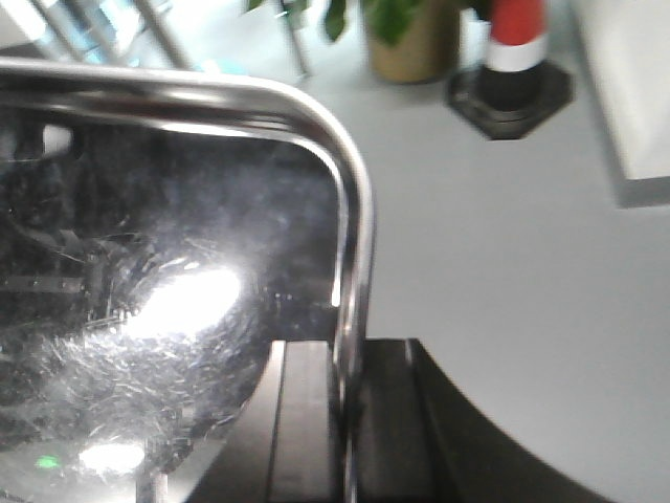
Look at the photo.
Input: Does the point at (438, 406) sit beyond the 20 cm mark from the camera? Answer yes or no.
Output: No
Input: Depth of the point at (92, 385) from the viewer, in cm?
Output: 19.4
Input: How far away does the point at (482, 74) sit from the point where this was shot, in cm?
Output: 139.5
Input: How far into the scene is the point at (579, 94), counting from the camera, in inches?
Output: 55.8
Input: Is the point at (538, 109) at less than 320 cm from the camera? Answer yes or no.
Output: Yes
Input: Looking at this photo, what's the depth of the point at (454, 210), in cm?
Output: 135.9
